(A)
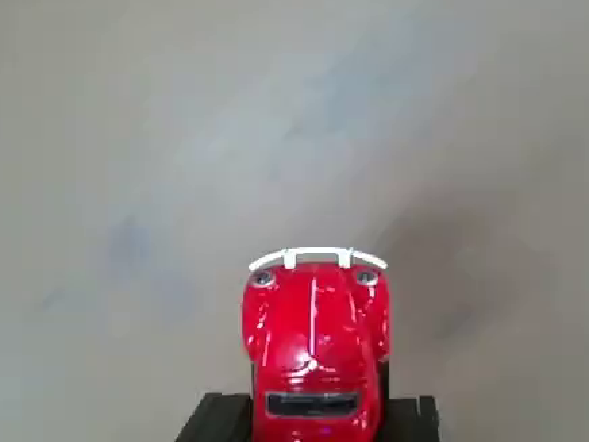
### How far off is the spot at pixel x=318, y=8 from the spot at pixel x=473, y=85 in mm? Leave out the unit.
124

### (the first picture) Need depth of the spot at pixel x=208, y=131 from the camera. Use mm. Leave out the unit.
397

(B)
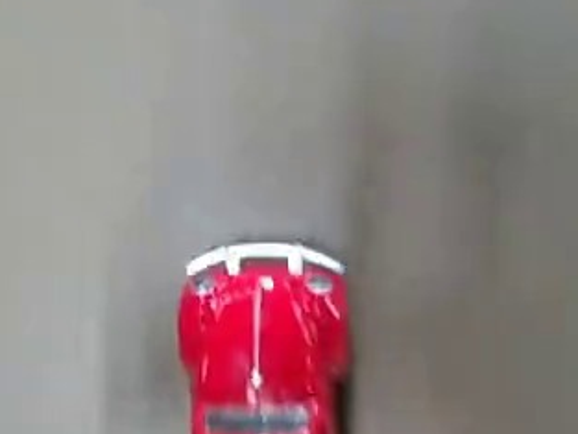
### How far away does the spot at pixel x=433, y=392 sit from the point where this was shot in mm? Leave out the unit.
201

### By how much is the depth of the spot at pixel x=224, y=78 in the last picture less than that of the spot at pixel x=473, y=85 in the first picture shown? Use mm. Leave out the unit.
167

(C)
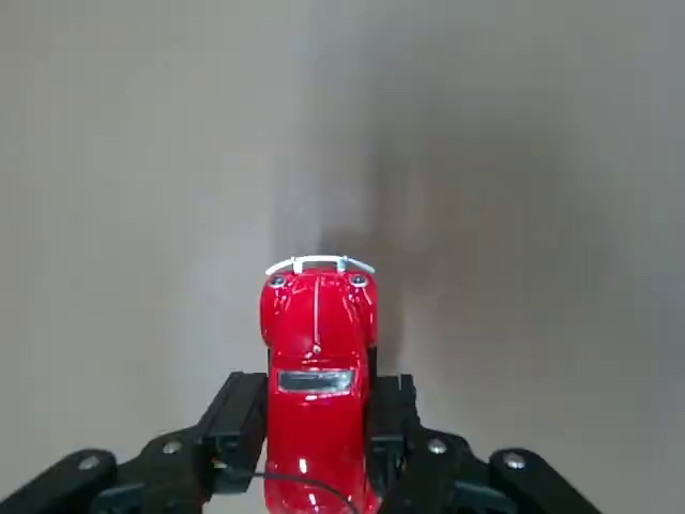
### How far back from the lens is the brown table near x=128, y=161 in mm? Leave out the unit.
238

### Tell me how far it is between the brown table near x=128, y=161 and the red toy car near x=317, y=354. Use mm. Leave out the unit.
180

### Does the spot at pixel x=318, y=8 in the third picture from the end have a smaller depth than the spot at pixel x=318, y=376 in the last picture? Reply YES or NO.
NO

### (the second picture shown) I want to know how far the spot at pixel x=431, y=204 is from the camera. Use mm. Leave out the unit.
201

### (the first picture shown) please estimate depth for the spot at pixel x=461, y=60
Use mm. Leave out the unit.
372

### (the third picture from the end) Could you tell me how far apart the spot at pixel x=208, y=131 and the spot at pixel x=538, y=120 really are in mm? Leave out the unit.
242

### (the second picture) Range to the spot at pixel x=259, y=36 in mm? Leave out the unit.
205

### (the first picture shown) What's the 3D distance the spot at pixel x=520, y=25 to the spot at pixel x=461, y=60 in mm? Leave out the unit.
48

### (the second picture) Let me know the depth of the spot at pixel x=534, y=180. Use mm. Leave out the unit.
199

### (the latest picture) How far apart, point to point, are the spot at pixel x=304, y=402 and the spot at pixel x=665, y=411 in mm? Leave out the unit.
233

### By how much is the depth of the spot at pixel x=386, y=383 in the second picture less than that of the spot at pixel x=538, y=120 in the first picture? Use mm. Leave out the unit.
169

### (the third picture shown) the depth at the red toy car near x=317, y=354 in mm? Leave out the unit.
131

